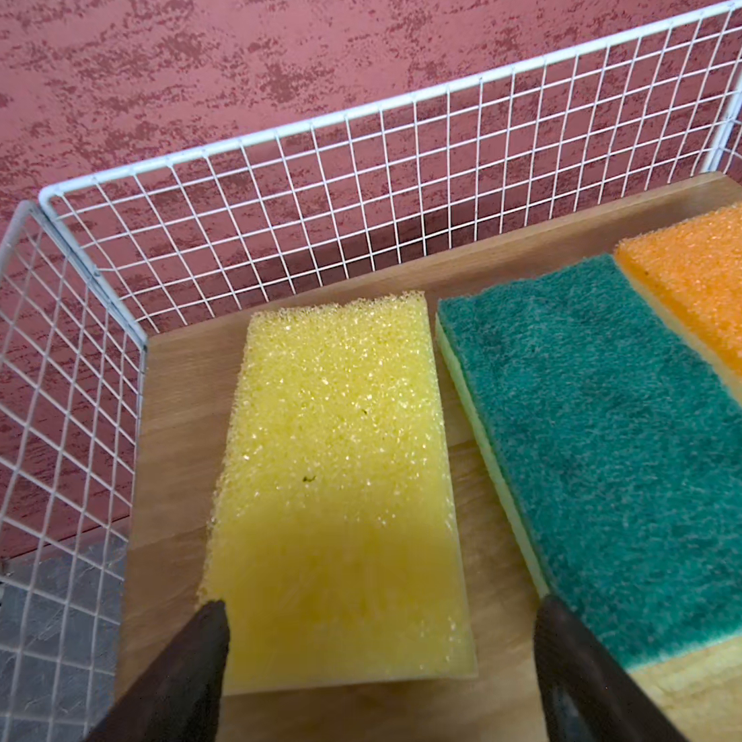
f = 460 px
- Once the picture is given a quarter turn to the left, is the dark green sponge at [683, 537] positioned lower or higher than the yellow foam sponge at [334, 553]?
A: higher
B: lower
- A
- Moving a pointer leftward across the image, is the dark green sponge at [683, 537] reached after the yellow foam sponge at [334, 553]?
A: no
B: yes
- A
